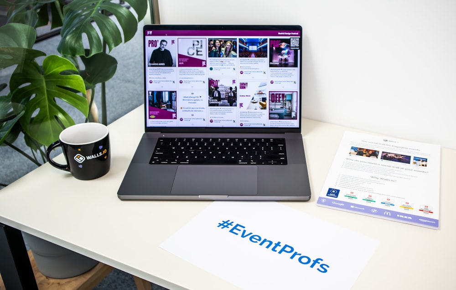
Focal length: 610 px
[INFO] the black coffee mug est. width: 0.4 feet
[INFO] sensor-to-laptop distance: 4.3 feet
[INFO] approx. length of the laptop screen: 1.1 feet
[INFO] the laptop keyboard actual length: 0.9 feet
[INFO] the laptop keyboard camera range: 4.1 feet
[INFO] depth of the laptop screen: 4.3 feet
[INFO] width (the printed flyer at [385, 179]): 0.7 feet
